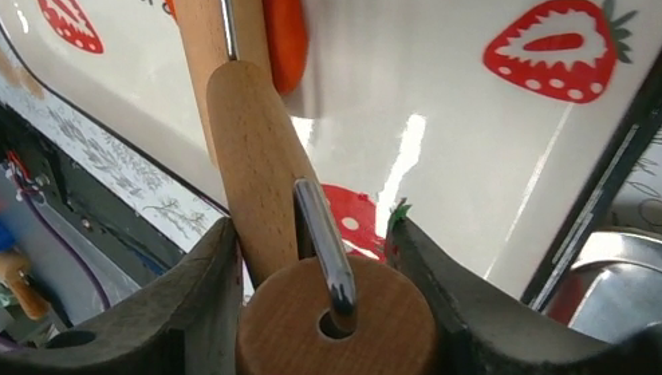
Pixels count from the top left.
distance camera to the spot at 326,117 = 235 mm
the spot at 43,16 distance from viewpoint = 347 mm
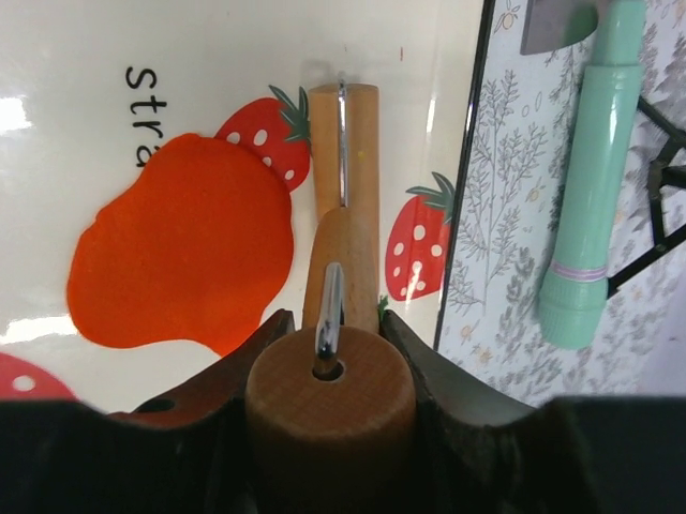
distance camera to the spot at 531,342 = 391 mm
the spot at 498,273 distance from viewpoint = 335 mm
